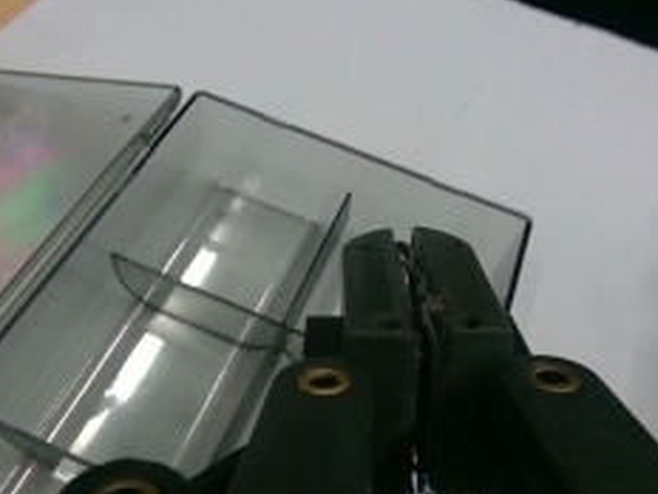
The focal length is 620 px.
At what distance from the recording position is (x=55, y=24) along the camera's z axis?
298 millimetres

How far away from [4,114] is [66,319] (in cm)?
11.5

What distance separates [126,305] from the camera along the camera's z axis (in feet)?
0.68

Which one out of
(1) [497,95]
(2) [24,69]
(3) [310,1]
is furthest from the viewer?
(3) [310,1]

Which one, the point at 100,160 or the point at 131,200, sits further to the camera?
the point at 100,160

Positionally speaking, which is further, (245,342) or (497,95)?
(497,95)

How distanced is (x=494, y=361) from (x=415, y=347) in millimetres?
10

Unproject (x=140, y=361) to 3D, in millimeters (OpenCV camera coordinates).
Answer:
(-61, 38, 201)

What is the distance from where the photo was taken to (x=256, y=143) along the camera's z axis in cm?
22.4

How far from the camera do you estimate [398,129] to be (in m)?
0.28

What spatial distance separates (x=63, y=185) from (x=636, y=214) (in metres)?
0.24

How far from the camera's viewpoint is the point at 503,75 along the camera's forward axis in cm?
31.6

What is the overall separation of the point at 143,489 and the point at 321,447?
0.69 inches

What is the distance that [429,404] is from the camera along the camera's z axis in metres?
0.08

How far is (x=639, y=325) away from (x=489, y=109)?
0.12 m

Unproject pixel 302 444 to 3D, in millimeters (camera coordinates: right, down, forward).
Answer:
(-3, 20, 61)

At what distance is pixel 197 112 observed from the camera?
22.1 cm

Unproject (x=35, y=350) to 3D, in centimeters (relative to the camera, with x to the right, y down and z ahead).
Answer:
(-8.5, 3.0, 18.0)

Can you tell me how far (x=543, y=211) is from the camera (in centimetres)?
26.5

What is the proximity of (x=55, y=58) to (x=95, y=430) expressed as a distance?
181mm

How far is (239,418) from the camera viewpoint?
0.637 ft

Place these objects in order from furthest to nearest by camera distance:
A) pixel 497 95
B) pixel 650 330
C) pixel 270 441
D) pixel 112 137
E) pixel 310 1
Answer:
pixel 310 1 → pixel 497 95 → pixel 112 137 → pixel 650 330 → pixel 270 441

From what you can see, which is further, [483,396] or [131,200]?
[131,200]
